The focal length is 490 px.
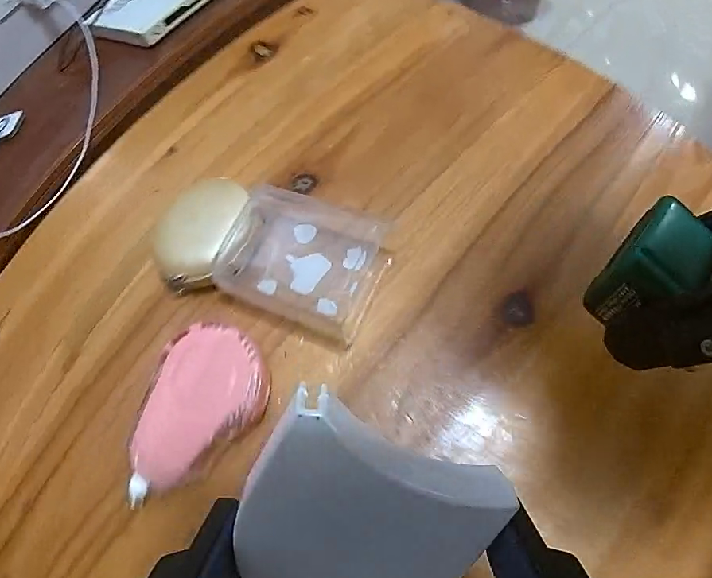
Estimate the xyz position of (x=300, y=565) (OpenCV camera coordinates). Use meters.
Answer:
(-0.013, 0.061, 0.095)

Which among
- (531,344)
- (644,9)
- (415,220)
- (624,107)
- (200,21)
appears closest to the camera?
(531,344)

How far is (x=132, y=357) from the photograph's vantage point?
19.7cm

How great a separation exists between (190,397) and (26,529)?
0.115m

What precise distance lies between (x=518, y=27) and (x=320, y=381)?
52.80 inches

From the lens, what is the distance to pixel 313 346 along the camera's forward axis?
0.190 meters

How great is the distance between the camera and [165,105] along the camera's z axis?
0.260 meters

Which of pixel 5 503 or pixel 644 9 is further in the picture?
pixel 644 9

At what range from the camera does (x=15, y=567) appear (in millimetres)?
162

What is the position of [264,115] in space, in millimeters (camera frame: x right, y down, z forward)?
(-47, -93, 245)

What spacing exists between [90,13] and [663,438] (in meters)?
1.172

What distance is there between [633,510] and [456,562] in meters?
0.105

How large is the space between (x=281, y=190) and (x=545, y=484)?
16.3cm

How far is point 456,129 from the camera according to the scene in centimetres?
22.8

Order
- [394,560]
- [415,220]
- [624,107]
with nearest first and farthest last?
[394,560] → [415,220] → [624,107]

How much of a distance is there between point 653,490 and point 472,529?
0.114 metres

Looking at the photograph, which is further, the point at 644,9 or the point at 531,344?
the point at 644,9

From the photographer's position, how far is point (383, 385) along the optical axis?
181 mm

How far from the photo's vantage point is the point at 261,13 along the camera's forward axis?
0.819 meters

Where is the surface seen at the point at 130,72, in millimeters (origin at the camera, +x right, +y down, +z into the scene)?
(-375, -385, 716)

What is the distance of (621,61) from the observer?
3.631 feet

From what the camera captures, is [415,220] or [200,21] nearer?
[415,220]

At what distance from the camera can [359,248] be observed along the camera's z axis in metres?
0.205
